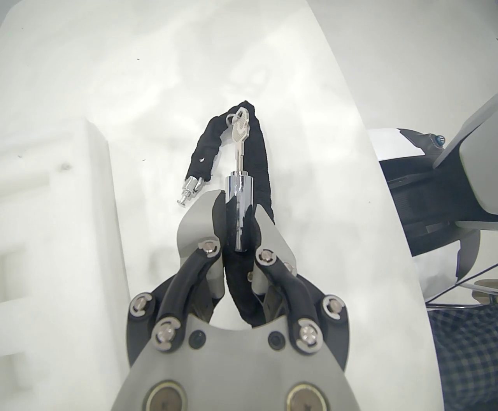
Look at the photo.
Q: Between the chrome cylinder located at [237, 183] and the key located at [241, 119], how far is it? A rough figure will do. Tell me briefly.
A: Roughly 5 cm.
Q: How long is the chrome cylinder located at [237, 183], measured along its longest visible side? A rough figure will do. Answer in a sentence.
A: That's around 5 cm.
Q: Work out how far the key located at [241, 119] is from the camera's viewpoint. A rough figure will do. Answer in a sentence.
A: I'd estimate 13 cm.
